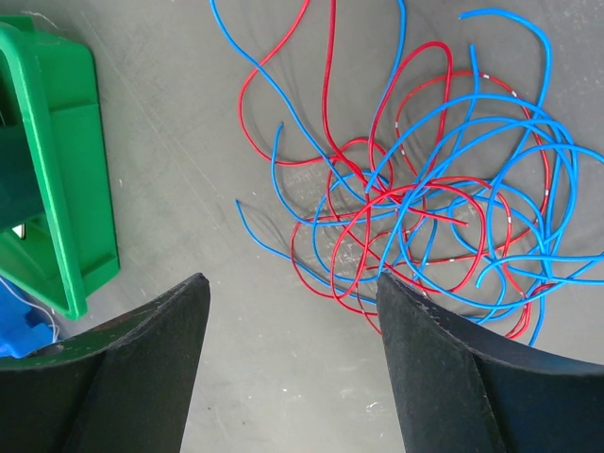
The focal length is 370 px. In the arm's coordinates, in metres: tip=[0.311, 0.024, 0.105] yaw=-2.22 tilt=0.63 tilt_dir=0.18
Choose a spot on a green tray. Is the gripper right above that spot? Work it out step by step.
Green tray: at (66, 257)
Spot straight below the gripper: (346, 224)
Gap right in the picture ≈ -0.225 m
Gap up in the picture ≈ -0.070 m
Picture right, in the arm's axes = (cos(yaw), sin(yaw)) = (cos(-2.22), sin(-2.22)) = (-0.605, -0.797)
Picture up, in the arm's axes = (-sin(yaw), cos(yaw)) = (0.797, -0.605)
Move = gap right * picture right + gap up * picture up = -0.225 * (-0.605, -0.797) + (-0.070) * (0.797, -0.605) = (0.080, 0.222) m
New position = tip + move = (0.311, 0.024) + (0.080, 0.222) = (0.391, 0.246) m
Distance to move = sqrt(0.080^2 + 0.222^2) = 0.236 m
Lined up (within 0.02 m)? 0.236 >= 0.02, so no
